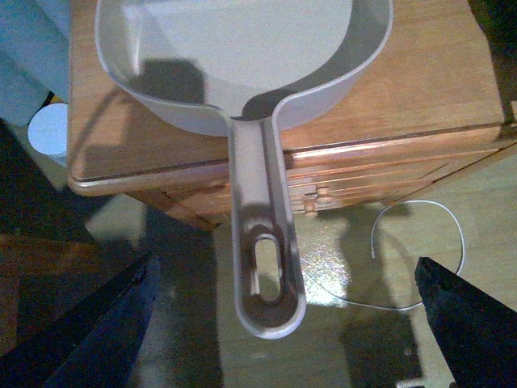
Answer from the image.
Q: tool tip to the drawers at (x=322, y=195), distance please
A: 33.3 centimeters
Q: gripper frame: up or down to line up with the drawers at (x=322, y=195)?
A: down
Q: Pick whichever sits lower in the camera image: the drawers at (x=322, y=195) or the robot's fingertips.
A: the robot's fingertips
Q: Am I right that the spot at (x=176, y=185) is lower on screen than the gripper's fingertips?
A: no
